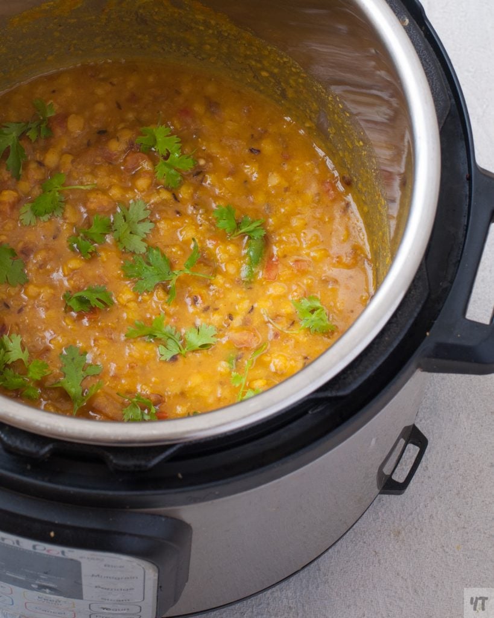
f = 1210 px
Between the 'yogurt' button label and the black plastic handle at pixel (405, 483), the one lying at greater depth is the black plastic handle.
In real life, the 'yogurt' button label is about 0.020 m long.
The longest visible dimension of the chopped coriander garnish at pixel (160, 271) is 0.038 m.
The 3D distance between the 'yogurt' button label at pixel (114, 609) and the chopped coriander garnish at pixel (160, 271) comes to 0.148 m.
